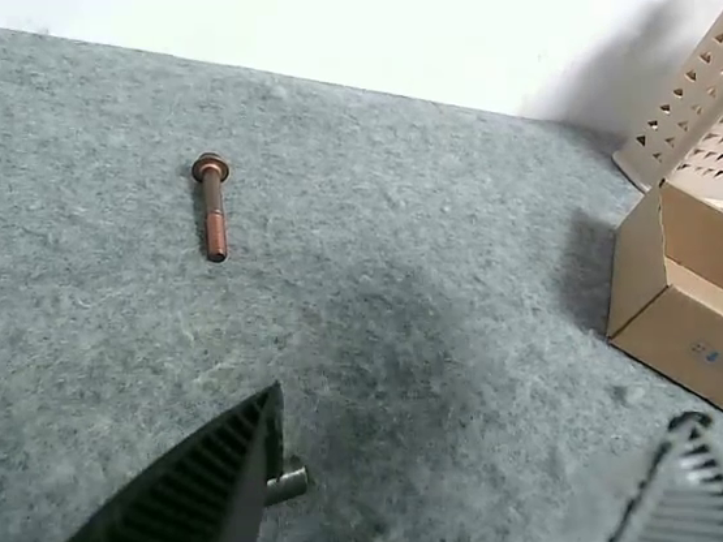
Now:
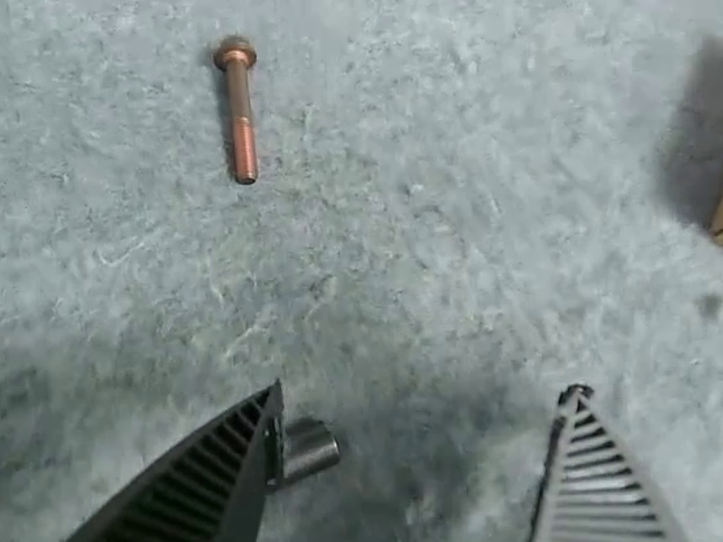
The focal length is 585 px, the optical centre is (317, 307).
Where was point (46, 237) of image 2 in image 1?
[23, 279]
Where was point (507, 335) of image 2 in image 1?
[452, 399]
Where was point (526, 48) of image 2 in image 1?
[443, 199]
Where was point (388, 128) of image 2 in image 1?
[338, 237]
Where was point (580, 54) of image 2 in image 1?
[483, 209]
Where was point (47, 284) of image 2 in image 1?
[19, 316]
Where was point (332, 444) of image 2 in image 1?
[303, 470]
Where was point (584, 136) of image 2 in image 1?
[495, 262]
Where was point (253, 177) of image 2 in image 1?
[223, 254]
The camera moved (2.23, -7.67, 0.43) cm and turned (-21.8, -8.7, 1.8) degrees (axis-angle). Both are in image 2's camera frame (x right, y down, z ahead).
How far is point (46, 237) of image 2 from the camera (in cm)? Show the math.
In image 1: (23, 279)
Lens distortion: small
With the camera's turn undone = (23, 279) rotated by (21.8, 8.7, -1.8) degrees = (103, 58)
Disparity in y = 58 - 237 = -179 px
Pixels from centre = 58 - 307 = -249 px
Depth = (focal length × move down - pixels from centre × move ahead) / disparity = (585 × (-7.67) - (-249) × 0.43) / (-179) = (-4486.95 - (-107.07)) / (-179) = -4379.88 / (-179) = 24.5 cm
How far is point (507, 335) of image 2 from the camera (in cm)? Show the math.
In image 1: (452, 399)
Lens distortion: small
With the camera's turn undone = (452, 399) rotated by (21.8, 8.7, -1.8) degrees = (553, 166)
Disparity in y = 166 - 335 = -169 px
Pixels from centre = 166 - 307 = -141 px
Depth = (focal length × move down - pixels from centre × move ahead) / disparity = (585 × (-7.67) - (-141) × 0.43) / (-169) = (-4486.95 - (-60.63)) / (-169) = -4426.32 / (-169) = 26.2 cm
